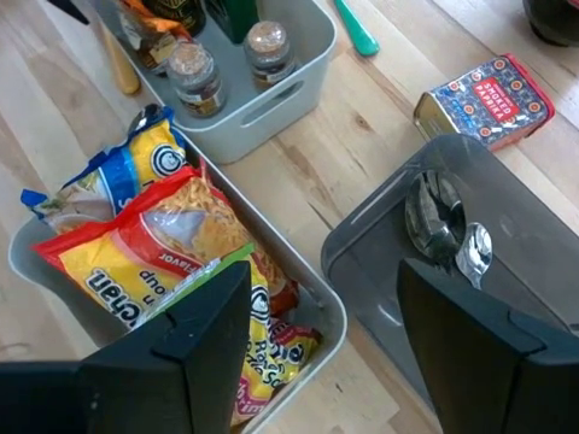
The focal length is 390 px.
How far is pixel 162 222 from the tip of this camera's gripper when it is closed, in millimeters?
153

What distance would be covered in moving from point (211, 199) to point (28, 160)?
228 millimetres

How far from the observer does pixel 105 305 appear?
24.2cm

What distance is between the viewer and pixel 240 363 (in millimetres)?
92

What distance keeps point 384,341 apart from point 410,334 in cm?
21.9

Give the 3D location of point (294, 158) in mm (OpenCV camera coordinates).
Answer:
(5, -51, 344)

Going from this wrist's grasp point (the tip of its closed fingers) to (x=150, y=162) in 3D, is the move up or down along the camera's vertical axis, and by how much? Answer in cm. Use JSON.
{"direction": "up", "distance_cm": 5.2}

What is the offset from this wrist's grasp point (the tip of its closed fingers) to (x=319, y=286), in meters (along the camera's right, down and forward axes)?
(0.007, 0.027, 0.143)

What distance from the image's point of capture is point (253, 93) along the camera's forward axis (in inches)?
14.09

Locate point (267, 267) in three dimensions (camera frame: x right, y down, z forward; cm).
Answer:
(-1.5, 3.3, 26.3)

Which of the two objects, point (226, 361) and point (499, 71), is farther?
point (499, 71)

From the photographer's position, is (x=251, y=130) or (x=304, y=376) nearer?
(x=304, y=376)

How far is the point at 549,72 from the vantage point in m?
0.355

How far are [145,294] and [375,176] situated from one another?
0.677 ft

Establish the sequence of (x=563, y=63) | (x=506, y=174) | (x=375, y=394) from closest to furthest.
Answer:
1. (x=506, y=174)
2. (x=375, y=394)
3. (x=563, y=63)

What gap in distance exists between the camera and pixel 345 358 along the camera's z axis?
301mm

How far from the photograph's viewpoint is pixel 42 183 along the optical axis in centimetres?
34.9

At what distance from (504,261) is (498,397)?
282 millimetres

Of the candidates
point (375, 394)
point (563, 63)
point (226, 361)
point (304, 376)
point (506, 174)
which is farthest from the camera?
point (563, 63)

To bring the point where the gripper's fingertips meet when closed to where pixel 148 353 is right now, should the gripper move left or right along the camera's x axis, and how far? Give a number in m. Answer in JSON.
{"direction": "left", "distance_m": 0.034}

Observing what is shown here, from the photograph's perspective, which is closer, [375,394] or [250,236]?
[250,236]

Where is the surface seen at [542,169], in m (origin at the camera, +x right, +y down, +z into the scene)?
(0.218, -0.041, 0.332)

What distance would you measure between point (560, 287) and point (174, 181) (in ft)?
0.927

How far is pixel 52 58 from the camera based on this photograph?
38.2cm

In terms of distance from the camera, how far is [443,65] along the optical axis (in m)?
0.362

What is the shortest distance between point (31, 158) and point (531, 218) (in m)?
0.411

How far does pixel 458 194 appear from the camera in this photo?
11.22 inches
